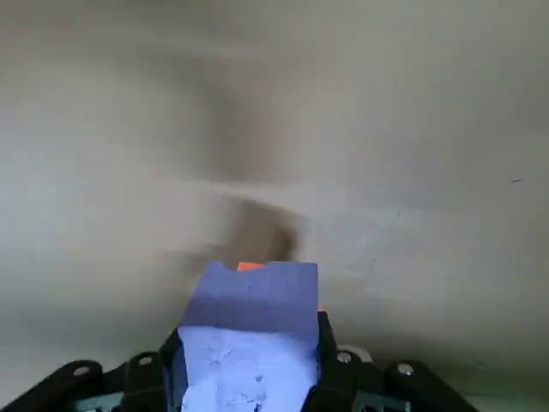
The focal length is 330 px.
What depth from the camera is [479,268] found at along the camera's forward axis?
1.037ft

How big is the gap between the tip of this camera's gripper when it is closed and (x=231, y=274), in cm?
2.6

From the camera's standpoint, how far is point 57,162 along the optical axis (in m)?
0.277

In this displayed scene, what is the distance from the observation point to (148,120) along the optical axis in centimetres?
26.6

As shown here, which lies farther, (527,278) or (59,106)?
(527,278)

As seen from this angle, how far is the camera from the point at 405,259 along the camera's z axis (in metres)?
0.312

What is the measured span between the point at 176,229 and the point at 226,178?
0.220 ft

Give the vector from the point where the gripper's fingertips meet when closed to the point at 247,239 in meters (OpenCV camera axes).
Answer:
(-0.017, -0.026, 0.147)

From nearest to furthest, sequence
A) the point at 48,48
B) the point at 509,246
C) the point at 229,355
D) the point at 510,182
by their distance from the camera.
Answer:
1. the point at 229,355
2. the point at 48,48
3. the point at 510,182
4. the point at 509,246

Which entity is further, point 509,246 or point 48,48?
point 509,246

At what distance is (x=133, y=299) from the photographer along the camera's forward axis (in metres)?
0.324

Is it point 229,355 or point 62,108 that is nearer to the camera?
point 229,355

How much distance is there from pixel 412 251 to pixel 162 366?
260mm

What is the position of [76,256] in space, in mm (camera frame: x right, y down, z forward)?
(-185, 45, 308)

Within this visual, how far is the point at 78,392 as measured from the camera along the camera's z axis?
9.4 cm

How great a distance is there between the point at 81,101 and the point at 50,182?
77 mm

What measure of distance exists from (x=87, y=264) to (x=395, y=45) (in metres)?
0.325

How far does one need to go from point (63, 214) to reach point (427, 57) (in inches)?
12.98

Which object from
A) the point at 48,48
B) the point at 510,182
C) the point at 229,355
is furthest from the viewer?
the point at 510,182

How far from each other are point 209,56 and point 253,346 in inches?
8.40

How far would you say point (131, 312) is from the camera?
329 mm

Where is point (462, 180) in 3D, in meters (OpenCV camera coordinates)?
(0.162, -0.023, 0.286)

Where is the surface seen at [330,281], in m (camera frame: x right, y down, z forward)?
(0.053, 0.072, 0.320)

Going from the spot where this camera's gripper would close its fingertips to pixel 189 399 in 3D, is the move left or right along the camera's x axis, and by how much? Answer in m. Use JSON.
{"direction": "left", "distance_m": 0.024}

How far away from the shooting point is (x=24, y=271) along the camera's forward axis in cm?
31.3

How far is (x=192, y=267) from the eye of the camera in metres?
0.313

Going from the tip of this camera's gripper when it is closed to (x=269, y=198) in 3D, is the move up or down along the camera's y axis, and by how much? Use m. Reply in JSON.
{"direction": "up", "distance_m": 0.062}
